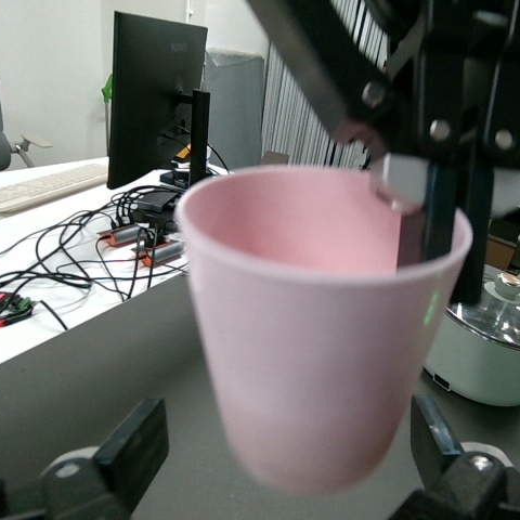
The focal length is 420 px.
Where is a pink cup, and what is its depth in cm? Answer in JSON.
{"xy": [316, 330], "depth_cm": 10.7}
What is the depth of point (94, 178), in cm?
120.0
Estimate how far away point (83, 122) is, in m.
2.360
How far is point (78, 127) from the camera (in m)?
2.344
